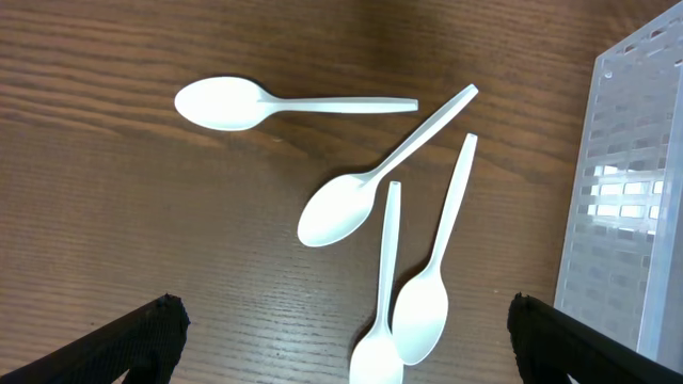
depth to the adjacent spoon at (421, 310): 25 cm
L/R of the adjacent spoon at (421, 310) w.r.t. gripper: right
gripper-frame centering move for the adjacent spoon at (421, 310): right: 5 cm / down: 11 cm
